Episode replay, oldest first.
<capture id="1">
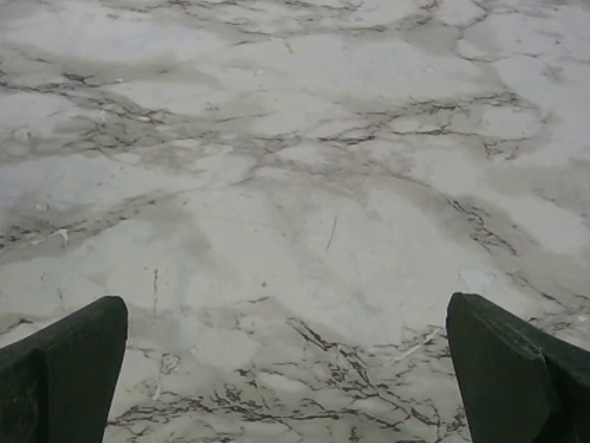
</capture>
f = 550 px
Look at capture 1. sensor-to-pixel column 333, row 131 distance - 0.296 m
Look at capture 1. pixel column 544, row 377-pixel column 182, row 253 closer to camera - pixel column 544, row 377
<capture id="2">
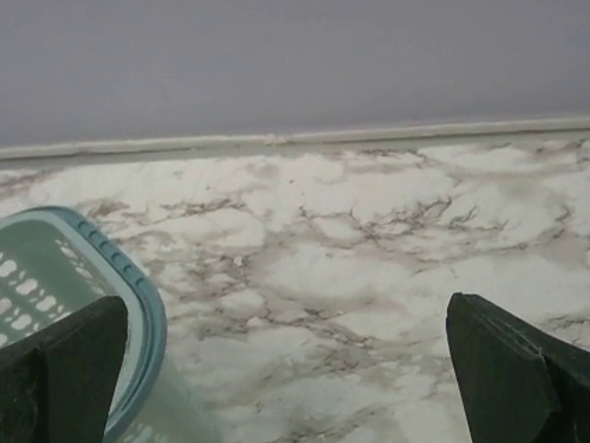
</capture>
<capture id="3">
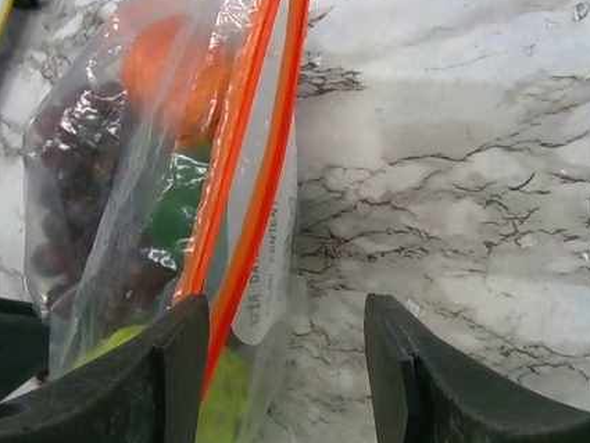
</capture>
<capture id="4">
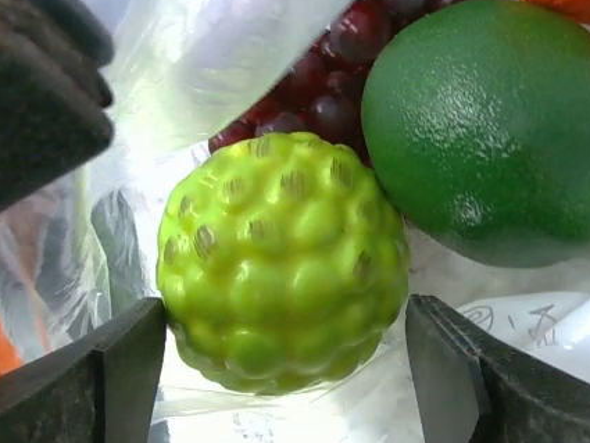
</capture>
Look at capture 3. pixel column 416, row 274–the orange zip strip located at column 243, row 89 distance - 0.128 m
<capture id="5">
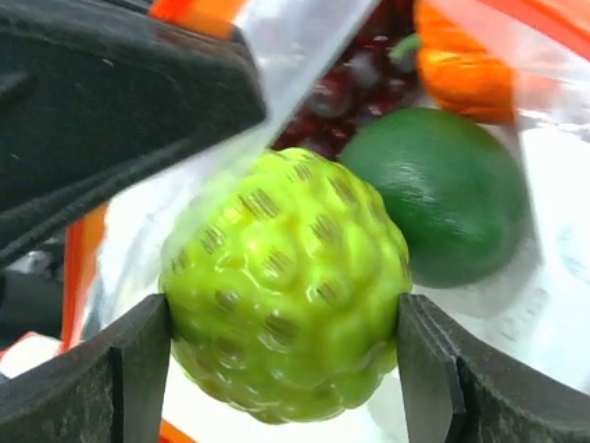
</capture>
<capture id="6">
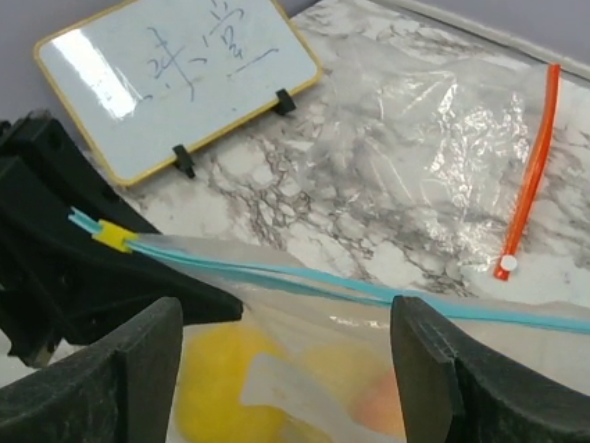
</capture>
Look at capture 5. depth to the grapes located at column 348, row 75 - 0.251 m
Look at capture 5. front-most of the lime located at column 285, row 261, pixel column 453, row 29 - the lime located at column 285, row 261
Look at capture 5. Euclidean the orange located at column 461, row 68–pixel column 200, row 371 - 0.135 m
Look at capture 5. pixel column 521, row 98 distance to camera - 0.193 m
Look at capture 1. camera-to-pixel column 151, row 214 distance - 0.257 m
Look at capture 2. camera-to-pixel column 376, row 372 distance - 0.425 m
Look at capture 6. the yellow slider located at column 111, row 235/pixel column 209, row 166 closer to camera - the yellow slider located at column 111, row 235
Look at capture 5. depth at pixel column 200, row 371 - 0.134 m
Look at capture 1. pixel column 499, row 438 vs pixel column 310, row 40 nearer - pixel column 499, row 438
